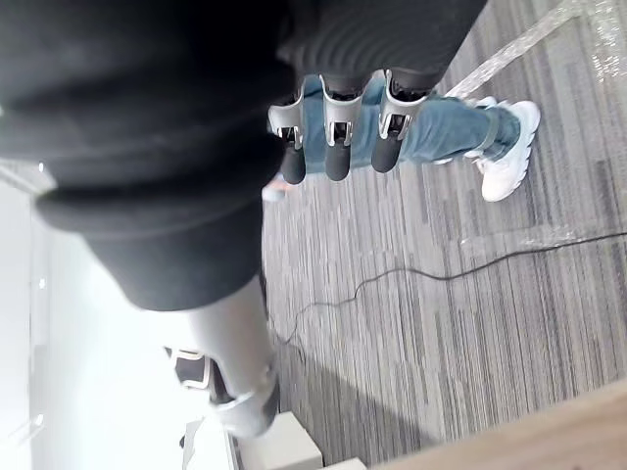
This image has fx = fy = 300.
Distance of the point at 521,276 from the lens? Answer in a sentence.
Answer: Looking through the camera, the point at 521,276 is about 75.4 cm away.
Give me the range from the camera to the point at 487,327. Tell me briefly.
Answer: The point at 487,327 sits 85.1 cm from the camera.
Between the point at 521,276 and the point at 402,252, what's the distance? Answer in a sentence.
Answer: The actual distance between the point at 521,276 and the point at 402,252 is close to 46.9 cm.
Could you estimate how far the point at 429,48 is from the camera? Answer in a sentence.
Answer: In this image, the depth of the point at 429,48 is roughly 7.8 cm.
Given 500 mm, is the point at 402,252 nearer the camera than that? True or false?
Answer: False
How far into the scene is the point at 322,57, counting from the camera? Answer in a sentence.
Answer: In camera coordinates, the point at 322,57 has a depth of 6.9 cm.
